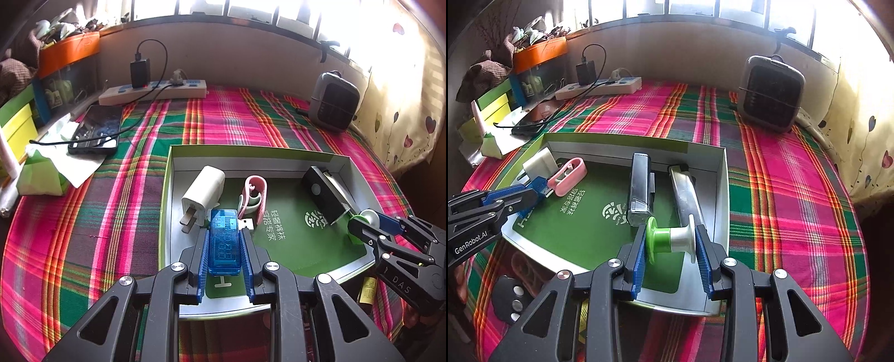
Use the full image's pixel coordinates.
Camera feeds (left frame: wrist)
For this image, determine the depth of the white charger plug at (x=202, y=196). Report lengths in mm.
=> The depth is 124 mm.
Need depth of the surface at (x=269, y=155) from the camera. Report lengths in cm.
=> Estimated at 18.1 cm.
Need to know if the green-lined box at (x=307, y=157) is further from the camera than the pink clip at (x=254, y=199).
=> Yes.
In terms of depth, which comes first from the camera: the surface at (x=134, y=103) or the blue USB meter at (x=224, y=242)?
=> That's the blue USB meter at (x=224, y=242).
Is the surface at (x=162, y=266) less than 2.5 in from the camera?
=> No.
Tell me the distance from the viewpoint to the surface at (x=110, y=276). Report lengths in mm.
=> About 105 mm.
